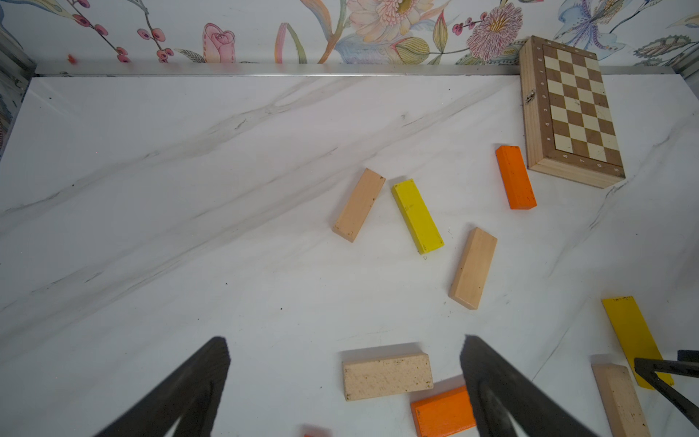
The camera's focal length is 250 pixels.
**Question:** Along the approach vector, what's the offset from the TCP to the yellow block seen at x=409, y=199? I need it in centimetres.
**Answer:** 22.1cm.

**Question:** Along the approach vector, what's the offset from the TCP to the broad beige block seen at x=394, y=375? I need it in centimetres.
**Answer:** 8.6cm.

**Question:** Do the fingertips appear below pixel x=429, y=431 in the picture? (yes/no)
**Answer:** No.

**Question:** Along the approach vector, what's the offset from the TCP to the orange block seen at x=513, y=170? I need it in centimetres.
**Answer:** 26.8cm.

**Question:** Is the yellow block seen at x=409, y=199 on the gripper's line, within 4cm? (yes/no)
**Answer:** No

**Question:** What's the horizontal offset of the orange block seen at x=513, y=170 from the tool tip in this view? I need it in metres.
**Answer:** Maybe 0.233m right.

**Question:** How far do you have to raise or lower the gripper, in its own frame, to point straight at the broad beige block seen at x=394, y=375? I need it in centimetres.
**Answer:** Go 15.6cm down.

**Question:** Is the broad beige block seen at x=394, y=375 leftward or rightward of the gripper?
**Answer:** My answer: right.

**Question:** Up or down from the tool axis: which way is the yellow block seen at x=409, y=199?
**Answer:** Shift down.

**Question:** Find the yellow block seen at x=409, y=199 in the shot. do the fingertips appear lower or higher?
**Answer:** In the shot, the fingertips appear lower than the yellow block seen at x=409, y=199.

